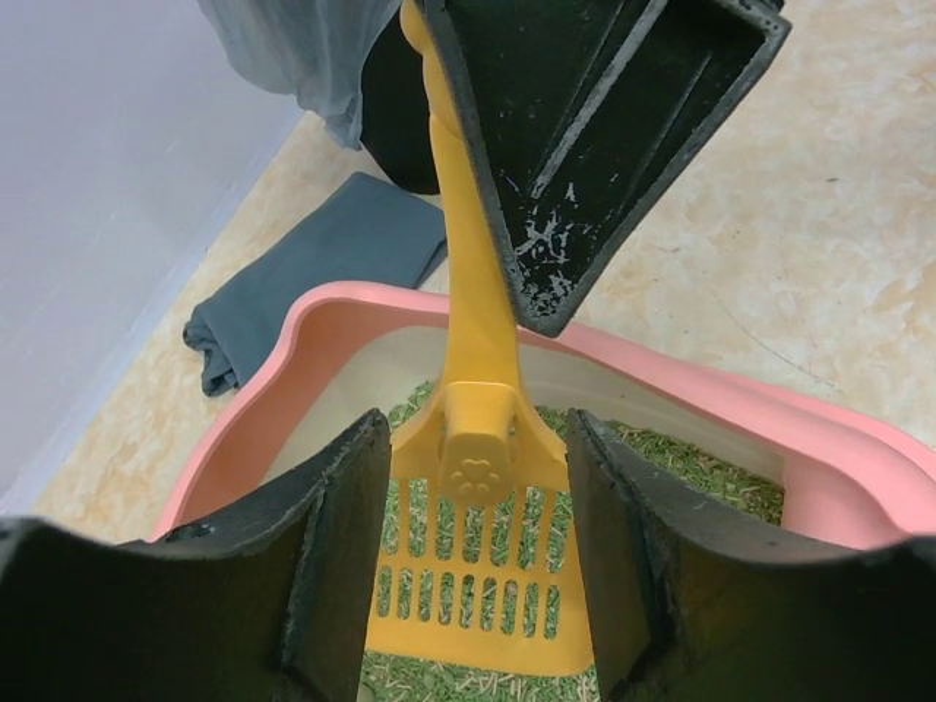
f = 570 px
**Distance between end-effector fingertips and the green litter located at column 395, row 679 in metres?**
0.243 m

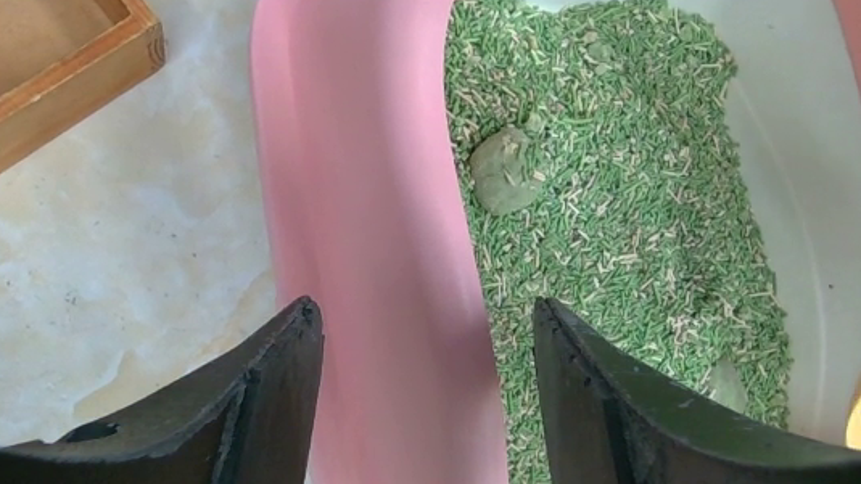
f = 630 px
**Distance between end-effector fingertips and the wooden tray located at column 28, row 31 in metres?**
0.202 m

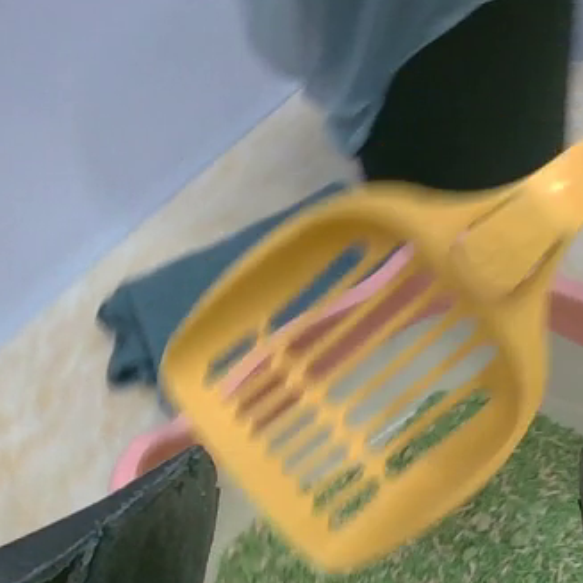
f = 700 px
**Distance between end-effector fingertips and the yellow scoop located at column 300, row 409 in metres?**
0.101 m

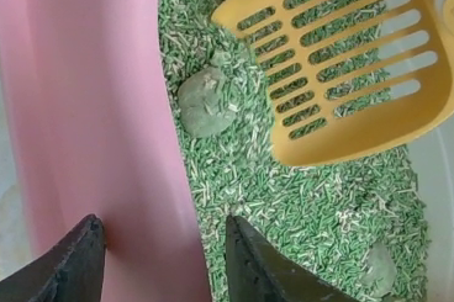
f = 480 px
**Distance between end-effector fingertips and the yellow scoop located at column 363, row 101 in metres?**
0.148 m

